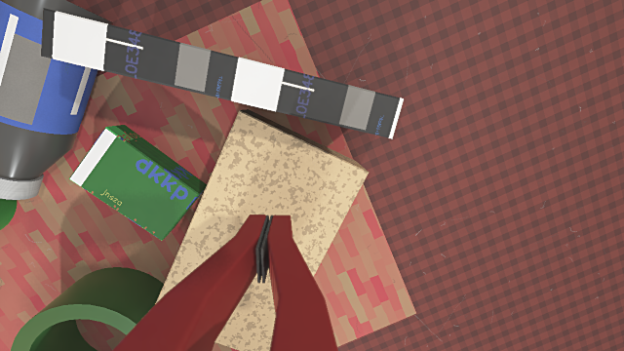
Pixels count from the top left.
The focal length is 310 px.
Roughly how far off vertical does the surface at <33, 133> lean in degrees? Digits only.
47
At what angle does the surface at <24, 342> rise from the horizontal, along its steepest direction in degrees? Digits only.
0
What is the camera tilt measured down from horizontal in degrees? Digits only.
77
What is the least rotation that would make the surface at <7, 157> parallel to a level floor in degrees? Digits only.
33
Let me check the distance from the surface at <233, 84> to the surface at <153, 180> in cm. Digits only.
11.6
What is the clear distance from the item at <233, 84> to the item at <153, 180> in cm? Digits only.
3.8
